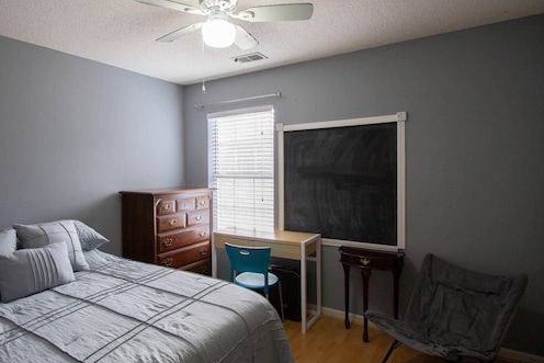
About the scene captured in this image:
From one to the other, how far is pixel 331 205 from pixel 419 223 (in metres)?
0.77

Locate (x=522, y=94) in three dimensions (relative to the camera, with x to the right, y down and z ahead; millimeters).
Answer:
(1833, -640, 2516)

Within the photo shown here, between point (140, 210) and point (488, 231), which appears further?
point (140, 210)

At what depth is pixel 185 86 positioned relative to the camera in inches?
161

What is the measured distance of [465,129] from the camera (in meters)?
2.69

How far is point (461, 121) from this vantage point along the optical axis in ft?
8.88

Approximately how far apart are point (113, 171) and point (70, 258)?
1.27m

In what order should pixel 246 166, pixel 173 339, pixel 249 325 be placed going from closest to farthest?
pixel 173 339
pixel 249 325
pixel 246 166

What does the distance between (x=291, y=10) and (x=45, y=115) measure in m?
2.35

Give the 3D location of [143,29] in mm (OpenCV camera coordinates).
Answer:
(-1007, -1186, 2407)

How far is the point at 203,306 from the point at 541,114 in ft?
8.79

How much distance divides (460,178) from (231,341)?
2.22 metres

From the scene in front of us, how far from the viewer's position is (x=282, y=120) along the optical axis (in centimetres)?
345

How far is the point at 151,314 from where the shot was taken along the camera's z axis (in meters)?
1.62

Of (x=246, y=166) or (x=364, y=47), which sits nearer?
(x=364, y=47)

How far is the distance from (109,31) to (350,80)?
2152 mm

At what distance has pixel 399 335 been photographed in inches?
85.9

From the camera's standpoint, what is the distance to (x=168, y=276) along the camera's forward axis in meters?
2.16

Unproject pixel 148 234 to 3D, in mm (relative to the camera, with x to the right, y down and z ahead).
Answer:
(-1225, 519, 3076)

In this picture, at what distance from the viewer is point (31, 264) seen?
185cm

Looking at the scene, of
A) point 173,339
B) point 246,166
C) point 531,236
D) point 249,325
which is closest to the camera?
point 173,339

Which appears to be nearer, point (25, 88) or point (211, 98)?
point (25, 88)

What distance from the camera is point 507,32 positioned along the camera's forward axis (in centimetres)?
255
